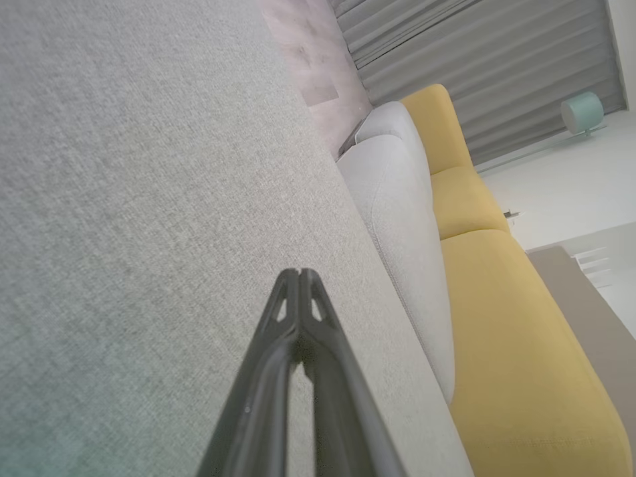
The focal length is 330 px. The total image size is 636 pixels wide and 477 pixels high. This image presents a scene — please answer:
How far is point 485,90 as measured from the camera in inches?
125.70

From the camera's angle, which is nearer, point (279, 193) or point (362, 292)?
point (279, 193)

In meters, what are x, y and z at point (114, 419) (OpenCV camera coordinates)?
(-0.067, 0.060, 0.100)

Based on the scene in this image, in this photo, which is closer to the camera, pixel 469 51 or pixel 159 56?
pixel 159 56

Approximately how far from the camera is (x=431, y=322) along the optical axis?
728mm

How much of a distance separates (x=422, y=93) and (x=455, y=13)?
986 millimetres

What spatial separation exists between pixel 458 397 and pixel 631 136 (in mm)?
2830

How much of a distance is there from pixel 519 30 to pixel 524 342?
10.287ft

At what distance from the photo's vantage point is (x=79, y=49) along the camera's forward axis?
129mm

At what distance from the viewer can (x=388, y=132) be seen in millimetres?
1650

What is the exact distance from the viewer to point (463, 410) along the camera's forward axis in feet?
2.707

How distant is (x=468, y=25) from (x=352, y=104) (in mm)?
1464

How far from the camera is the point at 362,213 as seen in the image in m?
0.665

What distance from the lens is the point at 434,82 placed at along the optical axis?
324.5 centimetres

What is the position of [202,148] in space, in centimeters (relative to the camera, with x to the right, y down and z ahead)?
(-6.2, -4.8, 17.4)

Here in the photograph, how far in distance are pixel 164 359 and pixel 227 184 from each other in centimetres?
9.8

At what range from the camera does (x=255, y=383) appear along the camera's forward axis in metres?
0.063

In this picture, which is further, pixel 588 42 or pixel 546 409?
pixel 588 42

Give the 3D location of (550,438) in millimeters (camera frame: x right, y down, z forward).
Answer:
(507, 436, 704)

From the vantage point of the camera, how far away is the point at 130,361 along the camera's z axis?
110 millimetres

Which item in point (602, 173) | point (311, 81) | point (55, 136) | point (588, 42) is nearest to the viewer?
point (55, 136)

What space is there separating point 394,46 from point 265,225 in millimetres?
3578

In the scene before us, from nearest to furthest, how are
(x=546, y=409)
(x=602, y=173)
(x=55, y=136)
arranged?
(x=55, y=136), (x=546, y=409), (x=602, y=173)
